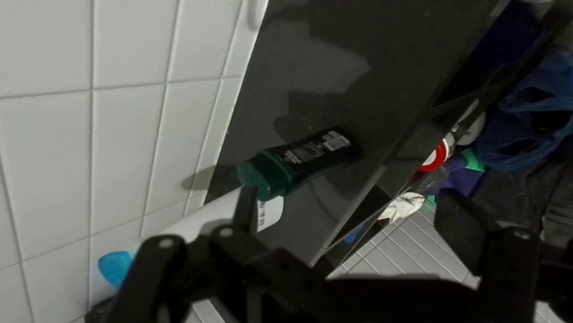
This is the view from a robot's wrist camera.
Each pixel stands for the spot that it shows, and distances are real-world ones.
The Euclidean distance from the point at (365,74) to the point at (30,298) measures 51.9 cm.
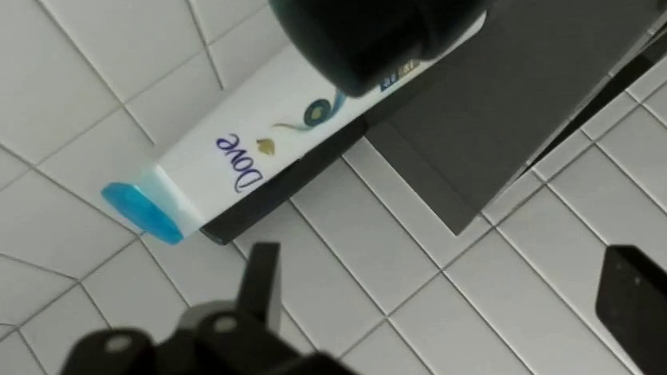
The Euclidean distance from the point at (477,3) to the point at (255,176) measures 17.4 cm.
